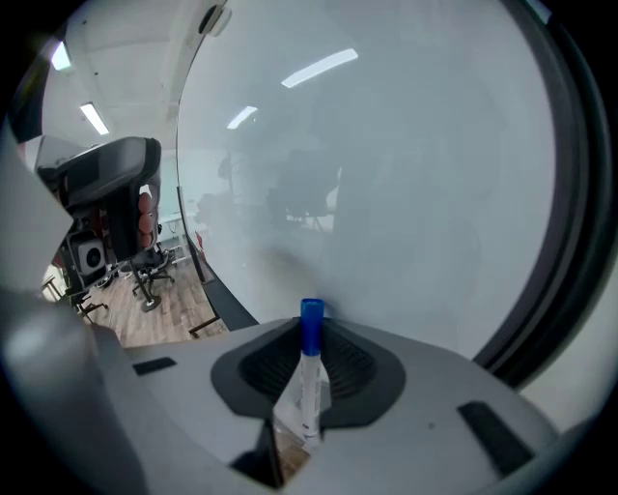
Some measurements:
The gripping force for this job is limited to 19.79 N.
Query: What is the depth value of the spot at (379, 173)?
Result: I'd estimate 6.4 cm.
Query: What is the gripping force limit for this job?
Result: The gripping force limit is 19.79 N.
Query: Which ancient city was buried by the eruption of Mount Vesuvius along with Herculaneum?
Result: Pompeii
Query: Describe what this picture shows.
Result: A gripper holds a blue-capped marker in front of a large glossy whiteboard, with an office-like room visible on the left.
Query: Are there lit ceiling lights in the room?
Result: Yes, there are bright lights on the ceiling.
Query: what is distance of the spot at (366, 250) to the camera
Result: 8.0 cm from the camera.
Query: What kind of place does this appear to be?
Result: It appears to be an indoor office or lab with a wood-look floor.
Query: Could you estimate how much farther the blue-capped whiteboard marker at pixel (310, 372) is from the camera than the spot at (308, 114)?
Result: Roughly 2.5 cm farther from the camera.
